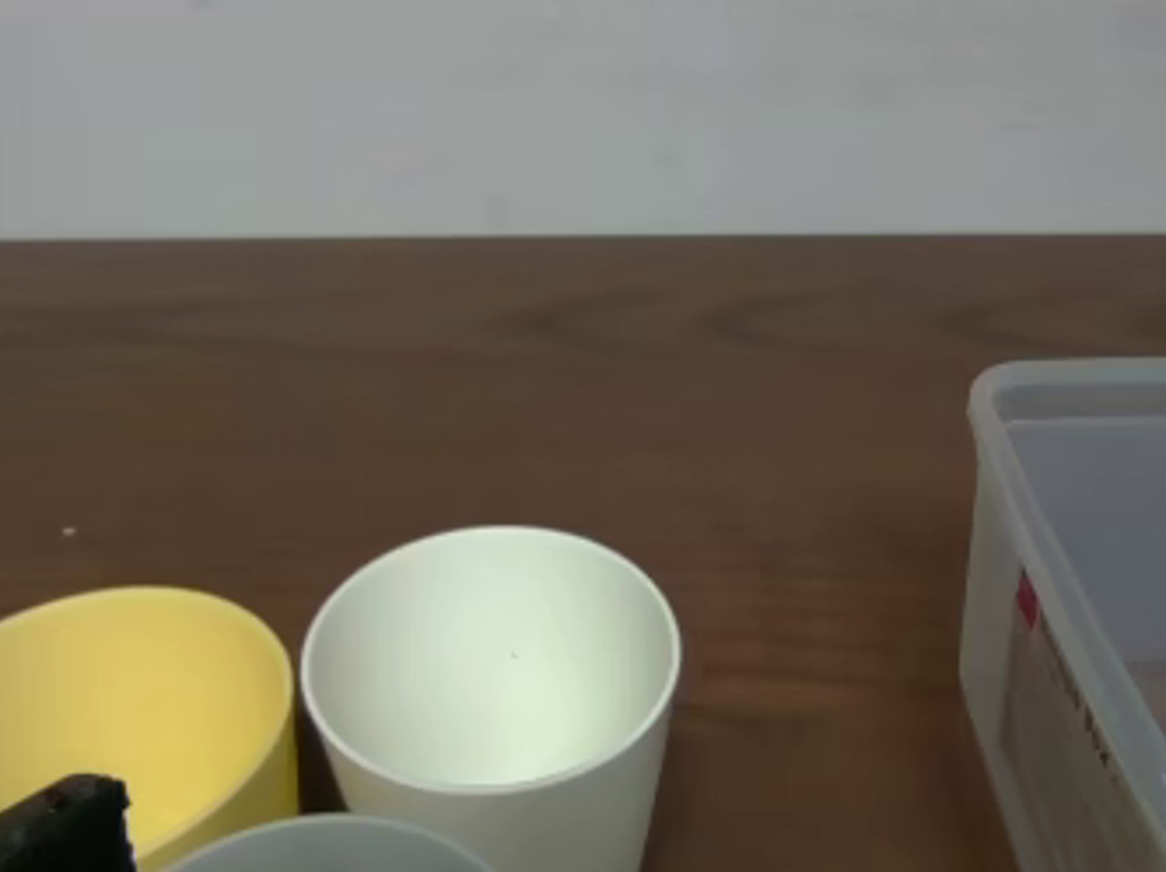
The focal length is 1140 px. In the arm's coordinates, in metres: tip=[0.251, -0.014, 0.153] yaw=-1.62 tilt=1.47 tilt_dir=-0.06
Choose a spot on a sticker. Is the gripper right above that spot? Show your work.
Sticker: at (1094, 838)
Spot straight below the gripper: below the image
Error right in the image ~ 0.091 m
Error up in the image ~ 0.084 m
Image right, in the arm's axes = (cos(yaw), sin(yaw)) = (cos(-1.62), sin(-1.62)) = (-0.049, -0.999)
Image up, in the arm's axes = (-sin(yaw), cos(yaw)) = (0.999, -0.049)
Move = error right * image right + error up * image up = 0.091 * (-0.049, -0.999) + 0.084 * (0.999, -0.049) = (0.079, -0.095) m
New position = tip + move = (0.251, -0.014) + (0.079, -0.095) = (0.330, -0.109) m
Distance to move = sqrt(0.079**2 + (-0.095)**2) = 0.124 m
Lined up (within 0.02 m)? 0.124 >= 0.02, so no
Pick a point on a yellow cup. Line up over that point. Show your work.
Yellow cup: at (124, 684)
Spot straight below the gripper: below the image
Error right in the image ~ -0.114 m
Error up in the image ~ 0.121 m
Image right, in the arm's axes = (cos(yaw), sin(yaw)) = (cos(-1.62), sin(-1.62)) = (-0.049, -0.999)
Image up, in the arm's axes = (-sin(yaw), cos(yaw)) = (0.999, -0.049)
Move = error right * image right + error up * image up = -0.114 * (-0.049, -0.999) + 0.121 * (0.999, -0.049) = (0.126, 0.108) m
New position = tip + move = (0.251, -0.014) + (0.126, 0.108) = (0.377, 0.094) m
Distance to move = sqrt(0.126**2 + 0.108**2) = 0.166 m
Already lined up (within 0.02 m)? 0.166 >= 0.02, so no
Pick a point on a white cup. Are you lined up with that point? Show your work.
White cup: at (488, 674)
Spot straight below the gripper: below the image
Error right in the image ~ -0.036 m
Error up in the image ~ 0.141 m
Image right, in the arm's axes = (cos(yaw), sin(yaw)) = (cos(-1.62), sin(-1.62)) = (-0.049, -0.999)
Image up, in the arm's axes = (-sin(yaw), cos(yaw)) = (0.999, -0.049)
Move = error right * image right + error up * image up = -0.036 * (-0.049, -0.999) + 0.141 * (0.999, -0.049) = (0.143, 0.029) m
New position = tip + move = (0.251, -0.014) + (0.143, 0.029) = (0.394, 0.015) m
Distance to move = sqrt(0.143**2 + 0.029**2) = 0.146 m
Lined up (within 0.02 m)? 0.146 >= 0.02, so no
